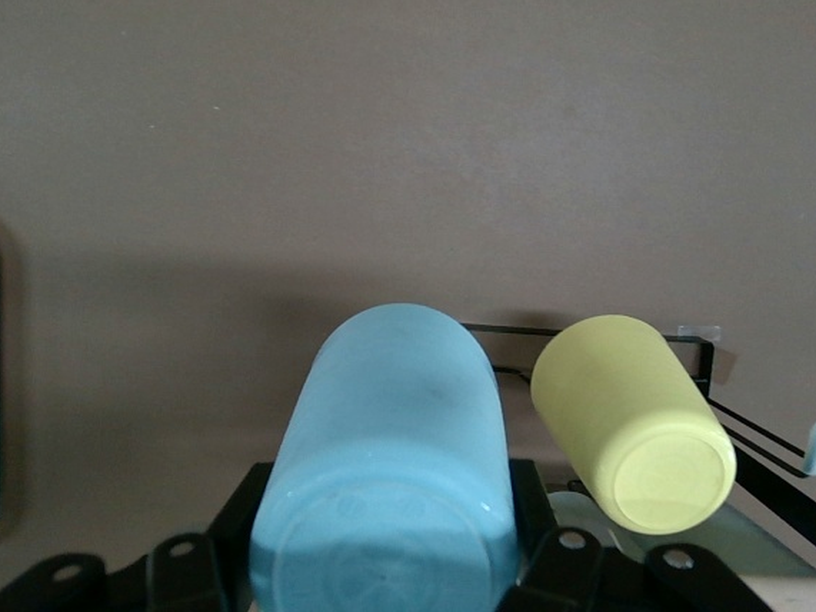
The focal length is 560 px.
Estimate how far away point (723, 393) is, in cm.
38.7
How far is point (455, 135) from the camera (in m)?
0.350
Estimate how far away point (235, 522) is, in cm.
12.5
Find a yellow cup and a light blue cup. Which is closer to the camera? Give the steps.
Yellow cup: at (618, 401), depth ~ 22.6 cm
Light blue cup: at (386, 515), depth ~ 11.1 cm
Compare the depths: 11.1 < 22.6
Answer: light blue cup
